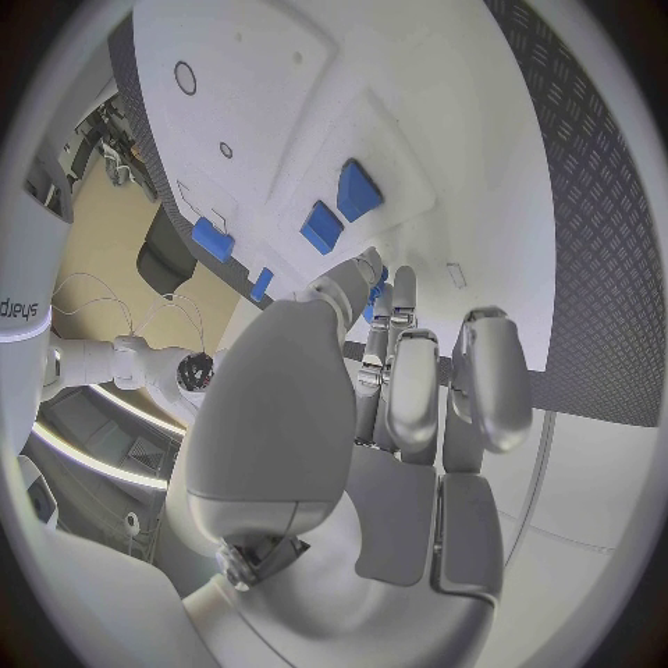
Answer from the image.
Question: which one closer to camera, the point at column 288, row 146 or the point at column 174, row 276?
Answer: The point at column 288, row 146 is closest.

